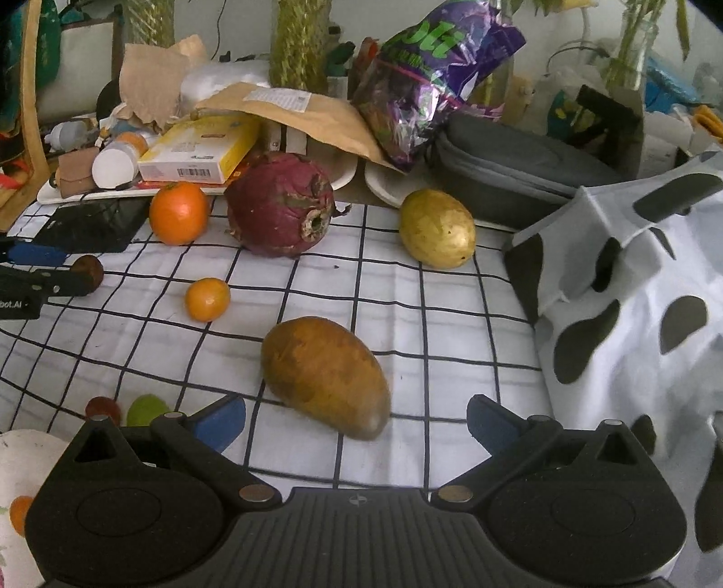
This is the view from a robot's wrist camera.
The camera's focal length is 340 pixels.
What's the actual width across the dragon fruit @ 282,209? Use cm. Round it. Use a full sentence.
The width of the dragon fruit @ 282,209 is 7 cm.
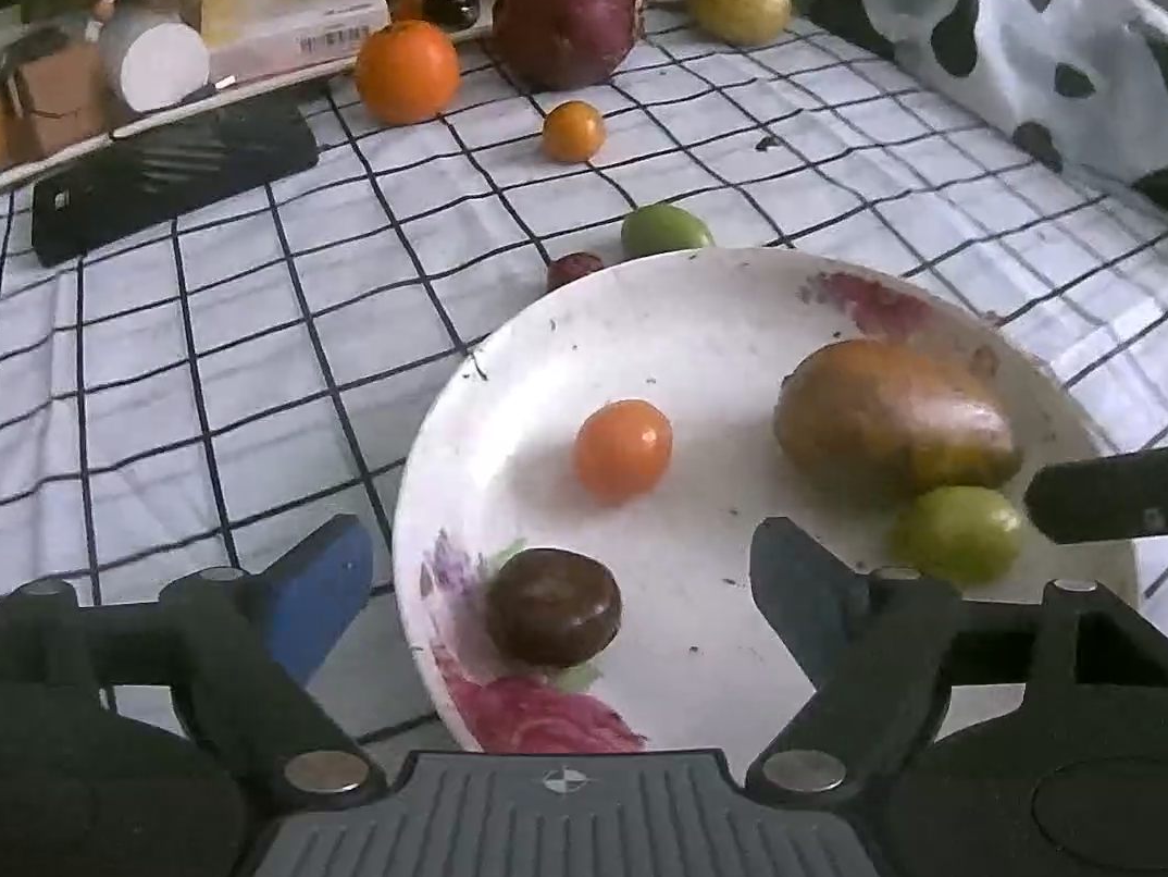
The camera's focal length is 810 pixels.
What's the actual width across the dark brown round fruit @ 554,606? Use cm. Round it. Use a full sentence.
The width of the dark brown round fruit @ 554,606 is 3 cm.
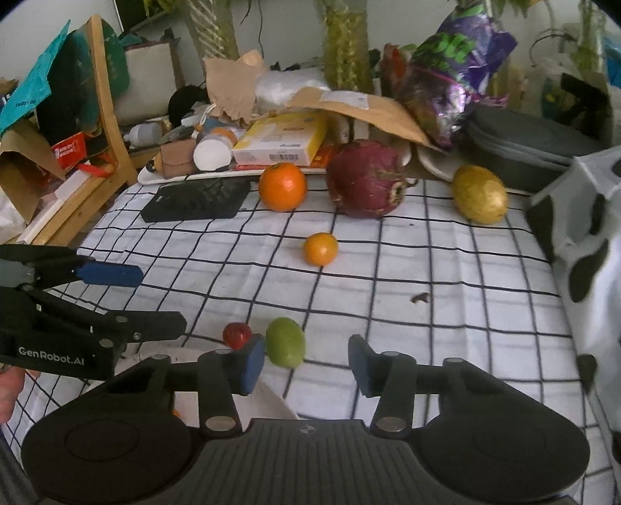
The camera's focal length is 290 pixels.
What's the actual width across the small orange fruit @ 283,181? Use cm. Round it. Use a full sentence.
The width of the small orange fruit @ 283,181 is 5 cm.
